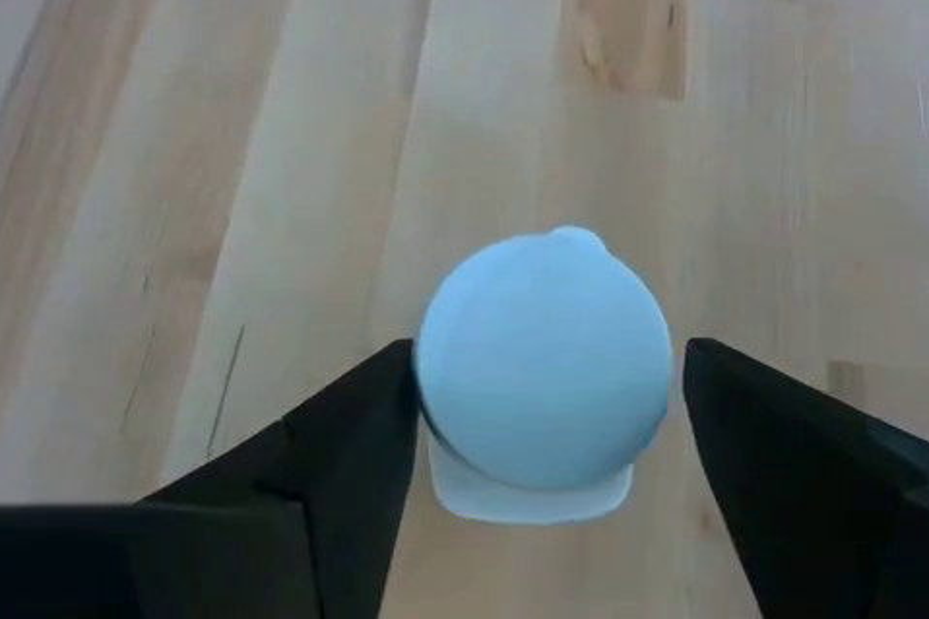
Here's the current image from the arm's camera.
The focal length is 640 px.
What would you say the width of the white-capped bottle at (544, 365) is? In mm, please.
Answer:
38 millimeters
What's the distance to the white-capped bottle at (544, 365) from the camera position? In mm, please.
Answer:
91 millimeters
